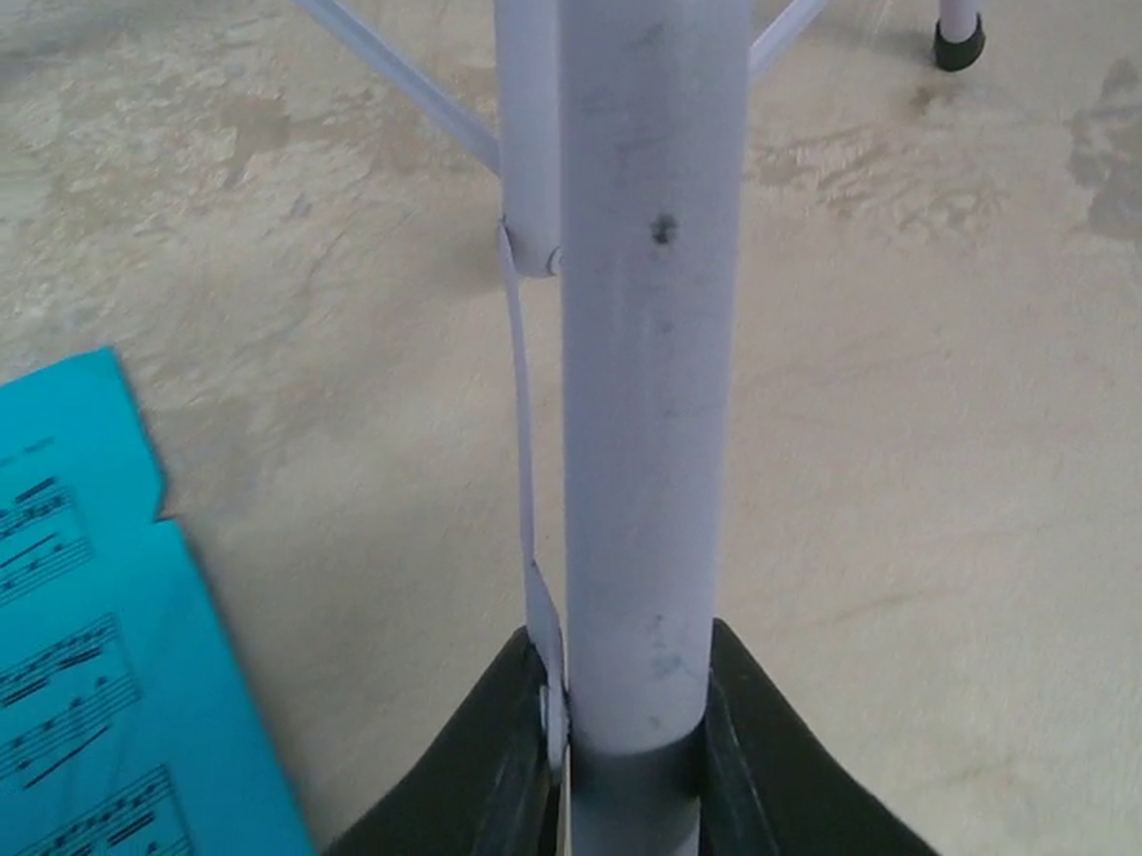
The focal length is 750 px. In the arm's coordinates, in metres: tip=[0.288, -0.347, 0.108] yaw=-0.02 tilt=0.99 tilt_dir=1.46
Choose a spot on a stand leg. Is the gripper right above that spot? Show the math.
Stand leg: at (654, 16)
Spot straight below the gripper: (622, 664)
Error right in the image ≈ -0.006 m (measured in the arm's xy plane; from this camera angle, the point appears right of the landing spot)
Error up in the image ≈ 0.029 m
Image right, in the arm's axes = (cos(yaw), sin(yaw)) = (cos(-0.02), sin(-0.02)) = (1.000, -0.020)
Image up, in the arm's axes = (-sin(yaw), cos(yaw)) = (0.020, 1.000)
Move = error right × image right + error up × image up = -0.006 × (1.000, -0.020) + 0.029 × (0.020, 1.000) = (-0.005, 0.029) m
Target = tip + move = (0.288, -0.347) + (-0.005, 0.029) = (0.283, -0.318) m
Distance to move = √((-0.005)² + 0.029²) = 0.029 m
Lined up (within 0.02 m)? 0.029 ≥ 0.02, so no
